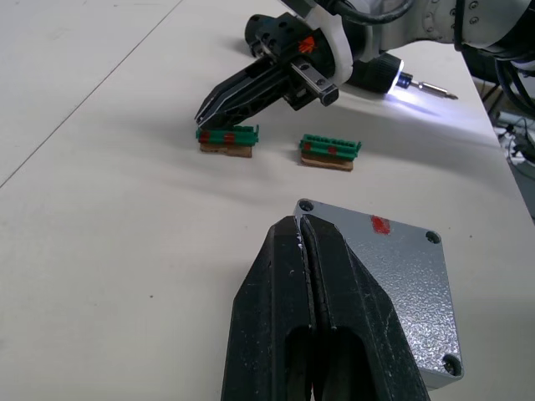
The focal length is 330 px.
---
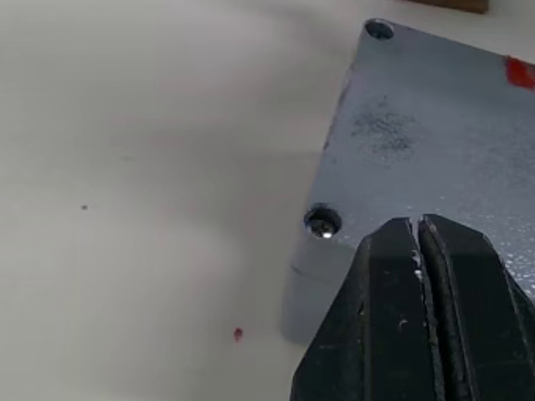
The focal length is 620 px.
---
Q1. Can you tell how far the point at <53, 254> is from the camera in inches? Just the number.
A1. 6.4

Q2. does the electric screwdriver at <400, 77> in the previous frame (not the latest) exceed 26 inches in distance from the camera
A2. No.

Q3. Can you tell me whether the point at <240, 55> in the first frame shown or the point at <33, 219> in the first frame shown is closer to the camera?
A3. point at <33, 219> in the first frame shown

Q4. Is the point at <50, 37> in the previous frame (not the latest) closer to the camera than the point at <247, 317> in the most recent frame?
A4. No.

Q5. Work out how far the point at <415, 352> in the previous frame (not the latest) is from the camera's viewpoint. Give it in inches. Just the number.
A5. 4.6

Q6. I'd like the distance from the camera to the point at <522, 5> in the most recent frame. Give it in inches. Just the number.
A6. 9.7

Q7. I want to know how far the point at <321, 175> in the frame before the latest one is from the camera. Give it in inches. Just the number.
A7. 9.9

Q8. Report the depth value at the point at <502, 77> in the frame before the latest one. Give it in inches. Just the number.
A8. 10.9

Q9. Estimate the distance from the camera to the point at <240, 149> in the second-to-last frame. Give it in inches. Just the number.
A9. 9.7

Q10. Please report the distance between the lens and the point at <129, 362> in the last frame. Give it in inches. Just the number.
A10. 5.8

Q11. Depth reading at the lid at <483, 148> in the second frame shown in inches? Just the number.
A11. 5.5

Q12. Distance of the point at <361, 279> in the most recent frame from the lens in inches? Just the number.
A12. 3.0

